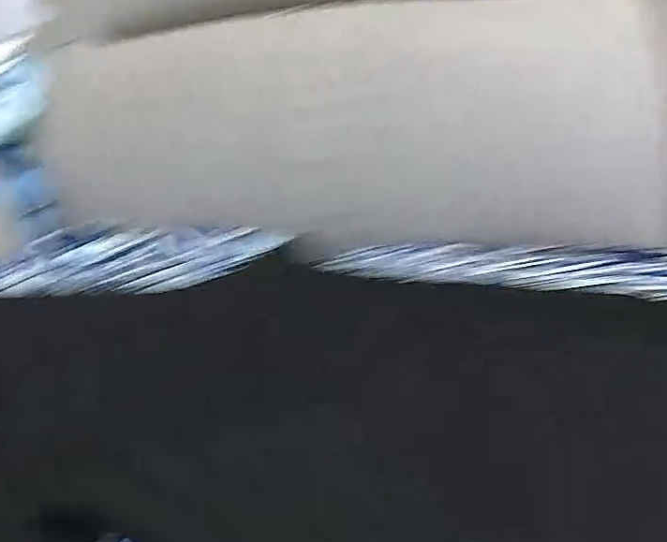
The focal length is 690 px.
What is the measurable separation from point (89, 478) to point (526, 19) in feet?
1.771

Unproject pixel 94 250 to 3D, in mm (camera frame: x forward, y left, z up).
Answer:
(634, 223, 24)

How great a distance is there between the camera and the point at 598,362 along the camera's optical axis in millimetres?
274

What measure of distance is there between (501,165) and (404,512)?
1.406 ft

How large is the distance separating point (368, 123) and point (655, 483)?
45.1cm

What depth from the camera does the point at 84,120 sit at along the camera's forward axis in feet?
2.334

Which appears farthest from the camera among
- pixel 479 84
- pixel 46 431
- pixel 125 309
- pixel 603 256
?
pixel 479 84

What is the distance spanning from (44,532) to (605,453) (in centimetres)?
18.6

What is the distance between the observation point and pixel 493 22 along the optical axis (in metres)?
0.593

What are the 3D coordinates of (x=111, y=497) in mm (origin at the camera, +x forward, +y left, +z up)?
(205, 70, -70)

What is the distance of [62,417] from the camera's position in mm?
277

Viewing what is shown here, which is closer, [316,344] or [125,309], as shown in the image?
[316,344]

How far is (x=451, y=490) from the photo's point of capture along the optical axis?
210 mm

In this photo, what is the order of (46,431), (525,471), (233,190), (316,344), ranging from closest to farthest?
(525,471)
(46,431)
(316,344)
(233,190)

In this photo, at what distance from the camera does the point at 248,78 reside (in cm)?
63.8

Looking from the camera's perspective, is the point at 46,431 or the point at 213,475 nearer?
the point at 213,475

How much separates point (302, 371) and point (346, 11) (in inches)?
17.70

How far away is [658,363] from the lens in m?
0.268

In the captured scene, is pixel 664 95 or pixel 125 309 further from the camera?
pixel 664 95

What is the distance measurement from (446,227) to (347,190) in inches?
3.58

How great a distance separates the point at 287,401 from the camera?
10.67 inches

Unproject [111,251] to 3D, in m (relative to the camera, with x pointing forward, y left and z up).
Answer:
(0.633, 0.206, 0.022)

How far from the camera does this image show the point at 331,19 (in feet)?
2.074
